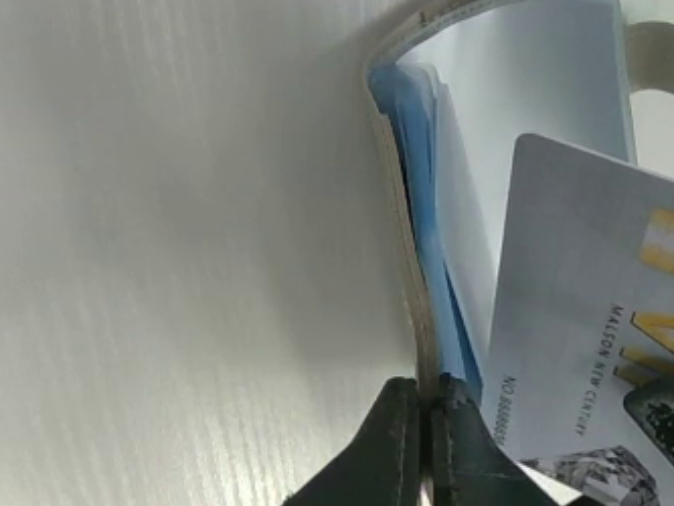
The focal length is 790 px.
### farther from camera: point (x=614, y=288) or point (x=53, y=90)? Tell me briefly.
That would be point (x=53, y=90).

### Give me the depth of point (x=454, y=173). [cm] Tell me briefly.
Close to 18.8 centimeters.

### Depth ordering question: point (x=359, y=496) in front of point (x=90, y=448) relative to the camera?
Yep

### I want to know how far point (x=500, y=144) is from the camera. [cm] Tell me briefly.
19.7 centimeters from the camera.

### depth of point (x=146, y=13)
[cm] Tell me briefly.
15.7 centimeters, roughly.

